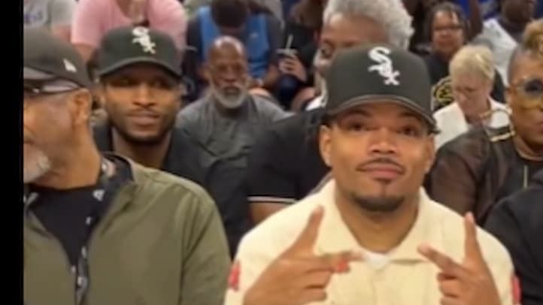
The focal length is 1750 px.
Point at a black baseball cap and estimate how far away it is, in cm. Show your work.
Position in the image: (378, 82)
Edge pixels: (326, 77), (429, 85)
Size in pixels = √((429 − 326)² + (85 − 77)²) = 103 px
Actual size ≈ 15.4 cm
Distance from the camera = focal length × actual size / size in pixels = 1750 × 15.4 / 103 = 261.7 cm
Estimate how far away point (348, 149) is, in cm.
263.0
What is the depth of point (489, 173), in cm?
319.2
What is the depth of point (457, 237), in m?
2.710
